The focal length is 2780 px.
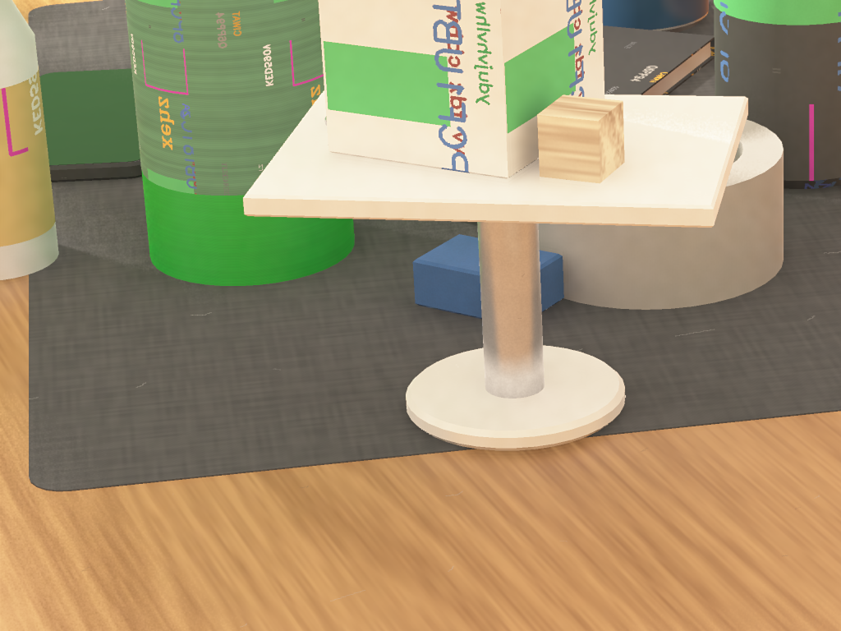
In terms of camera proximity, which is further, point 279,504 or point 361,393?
point 361,393

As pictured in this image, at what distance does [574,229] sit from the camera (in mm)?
1108

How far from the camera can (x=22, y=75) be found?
3.782 ft

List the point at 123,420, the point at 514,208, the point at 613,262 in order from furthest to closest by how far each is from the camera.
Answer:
the point at 613,262
the point at 123,420
the point at 514,208

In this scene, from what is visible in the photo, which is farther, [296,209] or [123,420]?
[123,420]

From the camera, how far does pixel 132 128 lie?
1.33 meters

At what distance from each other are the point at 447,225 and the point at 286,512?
0.28m

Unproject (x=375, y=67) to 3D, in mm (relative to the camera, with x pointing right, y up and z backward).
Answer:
(-16, 86, -968)

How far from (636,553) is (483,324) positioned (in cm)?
13.1

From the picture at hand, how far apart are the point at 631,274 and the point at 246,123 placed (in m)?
0.17

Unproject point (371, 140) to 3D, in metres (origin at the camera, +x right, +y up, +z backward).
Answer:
(-0.017, 0.062, -0.980)

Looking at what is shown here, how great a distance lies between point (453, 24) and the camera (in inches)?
37.19

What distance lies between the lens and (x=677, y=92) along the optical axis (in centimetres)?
135.9

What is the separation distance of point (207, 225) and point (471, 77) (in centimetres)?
22.9

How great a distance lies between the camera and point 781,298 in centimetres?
111.2

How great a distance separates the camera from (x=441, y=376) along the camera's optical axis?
103.9 centimetres

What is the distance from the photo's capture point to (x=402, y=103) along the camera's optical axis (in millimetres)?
968
